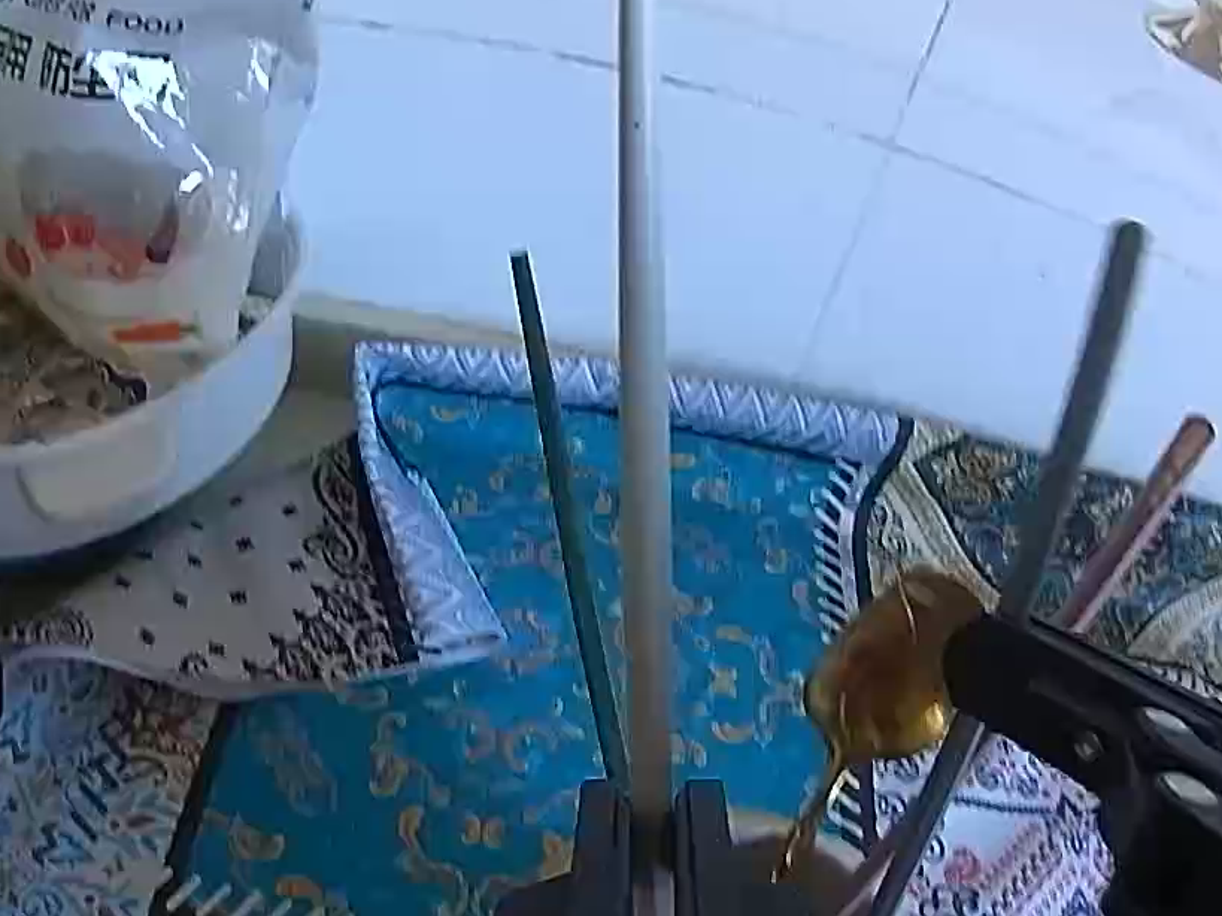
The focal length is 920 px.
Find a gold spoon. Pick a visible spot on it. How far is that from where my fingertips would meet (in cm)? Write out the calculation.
Where the fingertips would meet: at (657, 819), depth ~ 13.1 cm
Gold spoon: at (876, 691), depth ~ 18.3 cm
Forward = object depth - fingertip depth = 18.3 - 13.1 = 5.2 cm
Right of the fingertips ~ 4.5 cm
Down from the fingertips ~ -1.2 cm
Straight-line distance = sqrt(forward**2 + right**2 + down**2) = sqrt(5.2**2 + 4.5**2 + (-1.2)**2) = 7.0 cm
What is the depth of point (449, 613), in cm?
29.5
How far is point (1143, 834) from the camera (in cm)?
9.0
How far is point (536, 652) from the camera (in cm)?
32.8
